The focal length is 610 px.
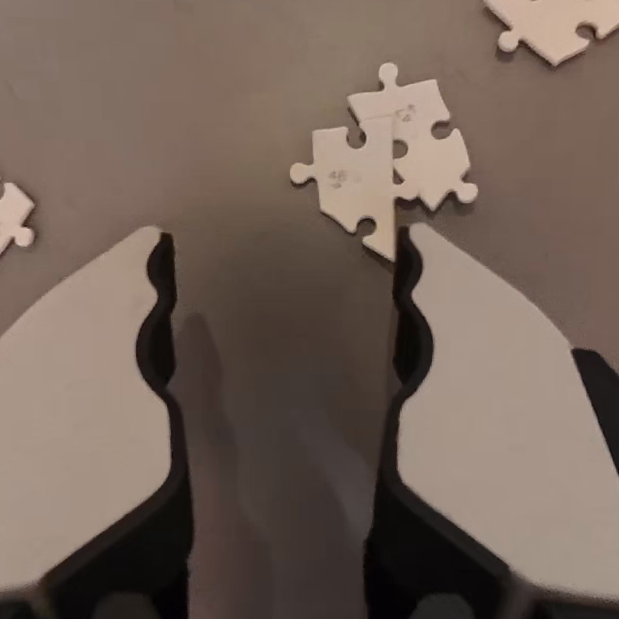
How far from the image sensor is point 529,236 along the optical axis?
17.0 centimetres

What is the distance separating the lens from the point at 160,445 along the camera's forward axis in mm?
76

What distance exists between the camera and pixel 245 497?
16.9cm

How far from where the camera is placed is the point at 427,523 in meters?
0.069

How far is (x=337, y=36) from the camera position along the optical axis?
0.178 meters

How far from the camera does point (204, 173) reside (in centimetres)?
17.8

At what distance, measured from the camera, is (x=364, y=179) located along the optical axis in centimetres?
17.2

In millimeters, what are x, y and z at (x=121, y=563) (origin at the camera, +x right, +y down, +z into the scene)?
(-21, 28, 68)

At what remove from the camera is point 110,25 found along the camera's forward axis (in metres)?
0.183

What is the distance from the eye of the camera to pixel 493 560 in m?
0.066
